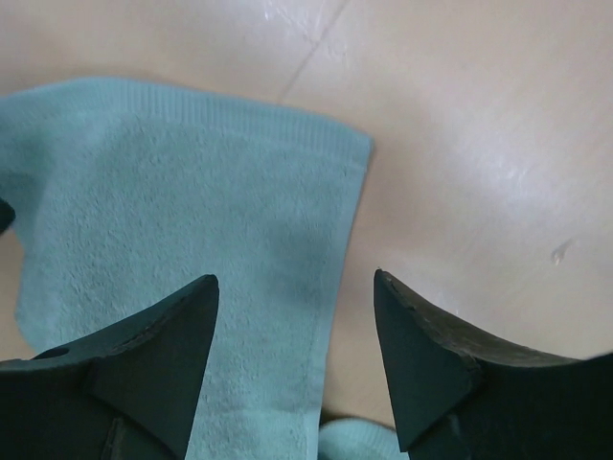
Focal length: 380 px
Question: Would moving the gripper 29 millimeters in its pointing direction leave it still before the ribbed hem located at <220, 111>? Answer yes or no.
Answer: yes

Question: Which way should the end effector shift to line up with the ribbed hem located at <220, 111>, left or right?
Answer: left

